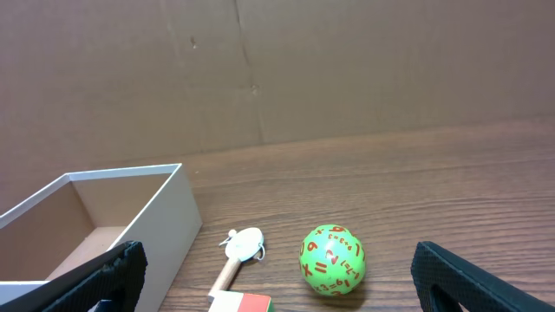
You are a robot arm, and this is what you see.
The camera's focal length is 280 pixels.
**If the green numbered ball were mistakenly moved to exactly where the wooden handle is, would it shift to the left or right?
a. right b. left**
b

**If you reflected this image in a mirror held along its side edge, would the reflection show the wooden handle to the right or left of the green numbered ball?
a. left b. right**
b

